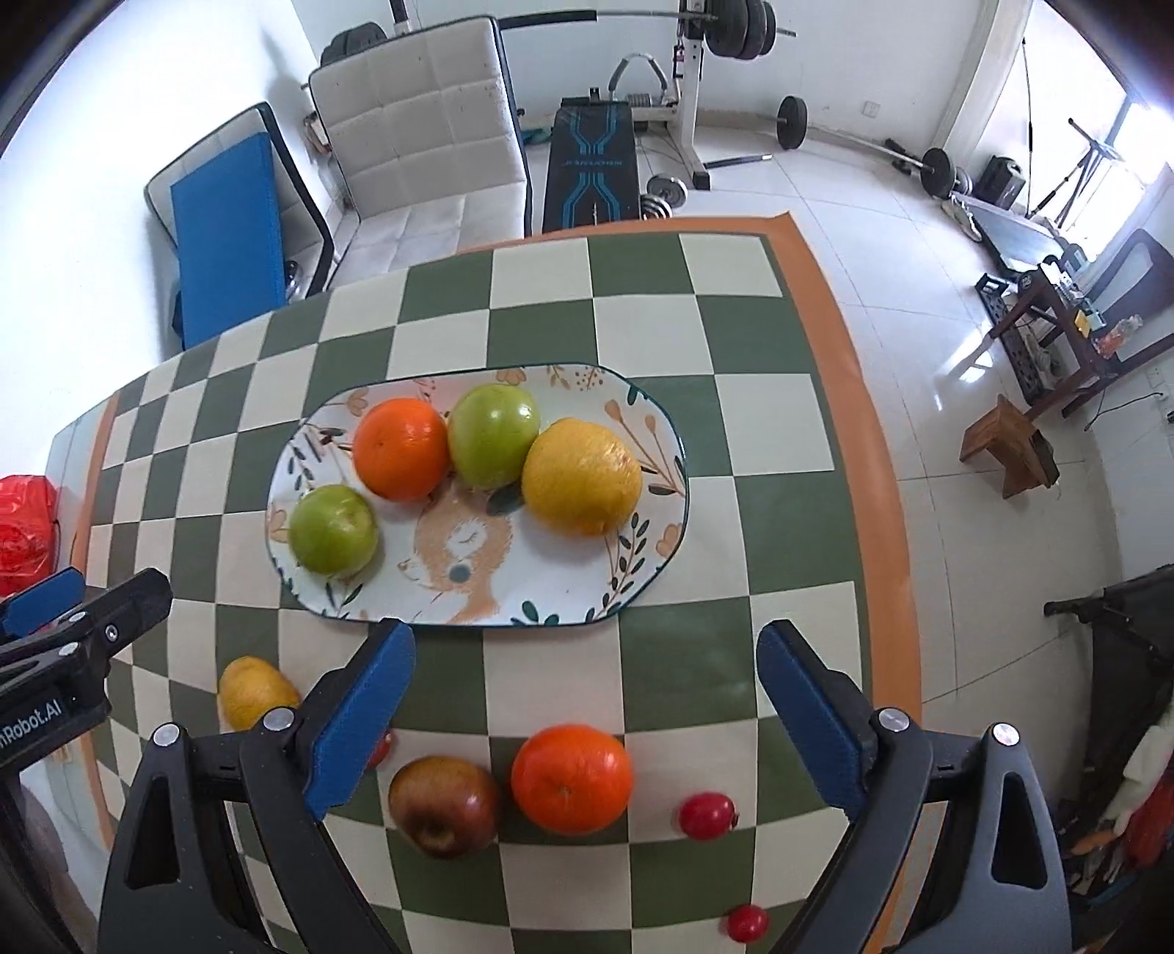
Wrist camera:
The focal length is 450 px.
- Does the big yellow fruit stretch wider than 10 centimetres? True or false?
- False
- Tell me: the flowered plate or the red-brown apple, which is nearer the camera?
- The red-brown apple
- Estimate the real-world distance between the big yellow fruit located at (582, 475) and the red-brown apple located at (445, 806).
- About 17.6 centimetres
